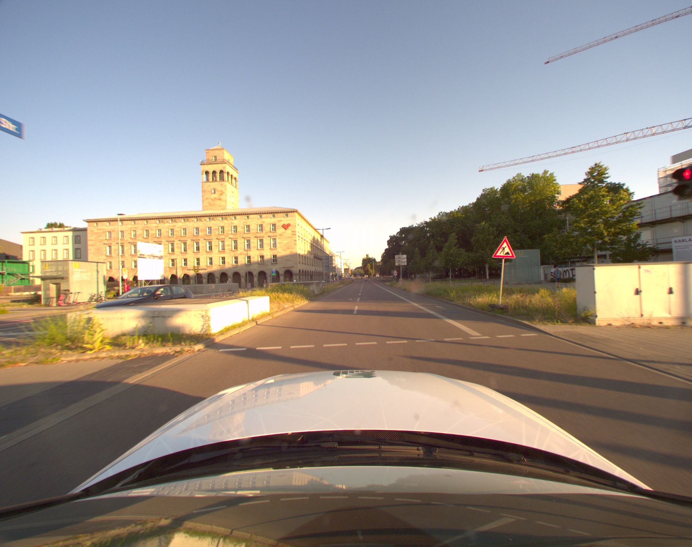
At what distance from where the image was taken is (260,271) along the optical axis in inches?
2724

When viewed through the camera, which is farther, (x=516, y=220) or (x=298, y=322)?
(x=516, y=220)

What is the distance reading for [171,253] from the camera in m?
76.4

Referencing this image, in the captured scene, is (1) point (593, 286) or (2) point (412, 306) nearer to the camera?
(1) point (593, 286)

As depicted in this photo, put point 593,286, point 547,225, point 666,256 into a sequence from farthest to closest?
point 547,225
point 666,256
point 593,286

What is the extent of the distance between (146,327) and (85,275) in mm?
28959

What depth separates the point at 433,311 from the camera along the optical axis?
38.3 feet

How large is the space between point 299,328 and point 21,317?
23.0 meters

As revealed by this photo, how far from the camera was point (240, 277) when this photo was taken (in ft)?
240

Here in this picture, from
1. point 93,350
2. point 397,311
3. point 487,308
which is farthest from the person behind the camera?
point 397,311

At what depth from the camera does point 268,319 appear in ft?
30.4

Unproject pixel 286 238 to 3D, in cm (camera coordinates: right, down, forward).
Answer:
(-1702, -893, 6902)

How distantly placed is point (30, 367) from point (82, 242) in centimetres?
10148

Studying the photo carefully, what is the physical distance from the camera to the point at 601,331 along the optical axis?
6711 millimetres

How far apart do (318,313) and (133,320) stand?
6486 millimetres

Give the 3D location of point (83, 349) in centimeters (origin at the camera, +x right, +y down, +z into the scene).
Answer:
(-587, 167, 569)

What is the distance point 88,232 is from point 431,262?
91417 millimetres

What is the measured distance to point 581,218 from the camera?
11399 millimetres

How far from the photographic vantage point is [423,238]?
7142 cm

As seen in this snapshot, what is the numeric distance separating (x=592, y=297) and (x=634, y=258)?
1040 inches

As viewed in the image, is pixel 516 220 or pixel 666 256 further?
pixel 516 220

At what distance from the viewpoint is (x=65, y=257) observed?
249ft

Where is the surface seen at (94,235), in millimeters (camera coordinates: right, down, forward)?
(-70536, -9877, 71381)
